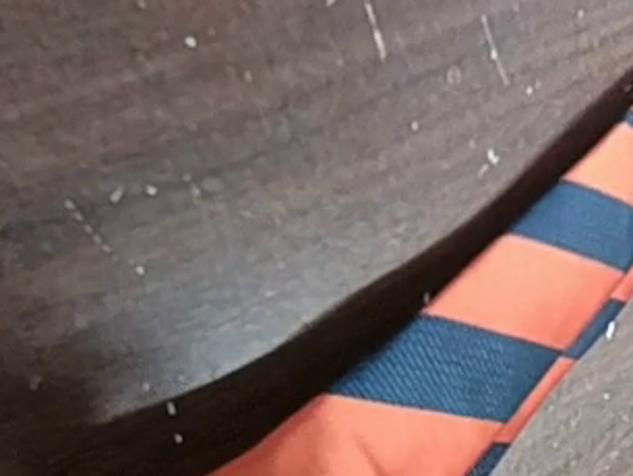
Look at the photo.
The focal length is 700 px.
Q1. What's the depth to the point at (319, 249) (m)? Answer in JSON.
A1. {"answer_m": 0.136}

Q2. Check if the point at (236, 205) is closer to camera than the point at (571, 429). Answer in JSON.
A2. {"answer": true}

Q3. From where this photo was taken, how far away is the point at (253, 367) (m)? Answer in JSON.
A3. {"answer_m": 0.127}

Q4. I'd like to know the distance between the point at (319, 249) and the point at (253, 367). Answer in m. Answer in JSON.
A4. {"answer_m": 0.026}

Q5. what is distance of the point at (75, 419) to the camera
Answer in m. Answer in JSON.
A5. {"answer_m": 0.109}

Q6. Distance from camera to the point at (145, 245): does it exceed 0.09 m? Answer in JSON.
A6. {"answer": true}

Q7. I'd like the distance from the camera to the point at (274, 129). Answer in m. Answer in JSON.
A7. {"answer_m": 0.131}

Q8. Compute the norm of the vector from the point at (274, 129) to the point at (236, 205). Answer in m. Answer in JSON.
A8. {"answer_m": 0.017}

